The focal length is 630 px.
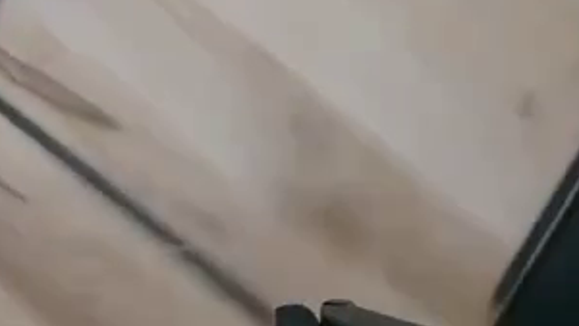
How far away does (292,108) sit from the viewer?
0.783 feet

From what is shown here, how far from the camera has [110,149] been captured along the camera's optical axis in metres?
0.24

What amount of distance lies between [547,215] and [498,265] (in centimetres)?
2.6

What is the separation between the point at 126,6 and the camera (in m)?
0.24

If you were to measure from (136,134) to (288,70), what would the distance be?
63 millimetres

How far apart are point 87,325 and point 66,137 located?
72 millimetres

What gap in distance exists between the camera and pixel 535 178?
238 mm

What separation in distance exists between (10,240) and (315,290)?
0.12 m

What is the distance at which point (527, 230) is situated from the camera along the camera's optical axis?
9.27 inches

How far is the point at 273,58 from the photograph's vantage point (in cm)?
24.0

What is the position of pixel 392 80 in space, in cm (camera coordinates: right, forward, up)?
(3.8, 24.0, 3.1)

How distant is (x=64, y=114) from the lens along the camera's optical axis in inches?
9.32

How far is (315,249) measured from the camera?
0.766 feet

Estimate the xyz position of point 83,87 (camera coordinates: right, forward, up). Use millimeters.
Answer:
(-79, 238, 28)

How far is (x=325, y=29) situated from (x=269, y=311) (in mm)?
108

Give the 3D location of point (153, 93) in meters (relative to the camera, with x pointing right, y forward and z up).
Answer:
(-0.052, 0.238, 0.026)

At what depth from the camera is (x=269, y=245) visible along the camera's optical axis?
23.3cm

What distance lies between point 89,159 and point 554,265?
17.7cm
